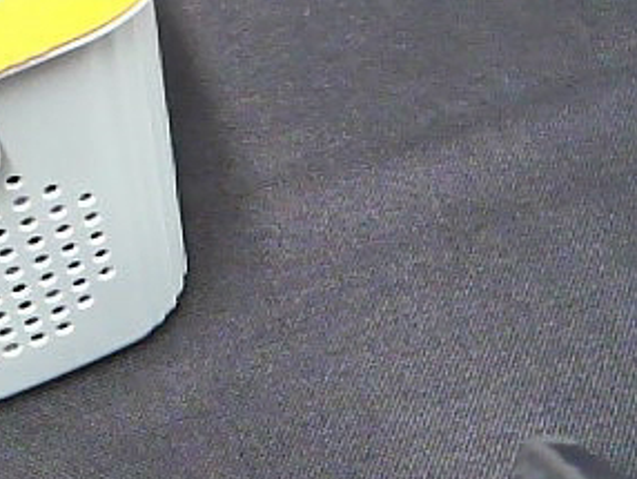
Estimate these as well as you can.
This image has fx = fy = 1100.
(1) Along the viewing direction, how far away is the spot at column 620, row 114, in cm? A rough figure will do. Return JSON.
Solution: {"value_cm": 51}
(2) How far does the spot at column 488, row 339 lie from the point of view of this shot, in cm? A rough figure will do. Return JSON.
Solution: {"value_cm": 44}
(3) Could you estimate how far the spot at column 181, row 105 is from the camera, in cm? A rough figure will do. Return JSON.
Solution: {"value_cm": 53}
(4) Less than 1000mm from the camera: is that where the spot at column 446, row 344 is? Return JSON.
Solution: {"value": true}
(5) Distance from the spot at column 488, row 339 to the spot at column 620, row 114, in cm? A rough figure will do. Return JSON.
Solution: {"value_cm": 14}
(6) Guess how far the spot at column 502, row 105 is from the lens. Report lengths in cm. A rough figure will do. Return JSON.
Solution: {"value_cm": 52}
